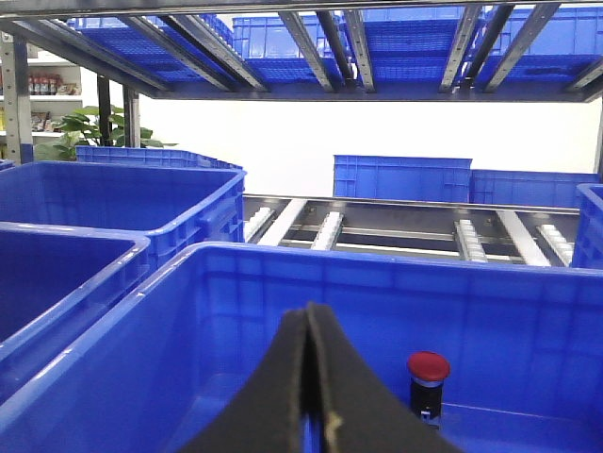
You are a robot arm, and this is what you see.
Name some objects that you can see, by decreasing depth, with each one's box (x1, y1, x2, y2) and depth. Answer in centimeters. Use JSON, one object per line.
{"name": "blue plastic bin", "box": [470, 170, 599, 208], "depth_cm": 179.0}
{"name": "blue plastic bin", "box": [76, 146, 242, 169], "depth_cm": 164.7}
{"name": "blue plastic bin", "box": [334, 156, 472, 202], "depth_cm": 154.0}
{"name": "blue plastic bin", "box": [0, 162, 245, 268], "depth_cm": 85.3}
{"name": "blue plastic bin", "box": [571, 184, 603, 269], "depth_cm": 66.1}
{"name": "blue plastic bin", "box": [0, 222, 150, 405], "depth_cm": 54.3}
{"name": "blue plastic bin", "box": [0, 243, 603, 453], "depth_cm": 45.0}
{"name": "black bottle with red cap", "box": [407, 351, 450, 428], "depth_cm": 42.9}

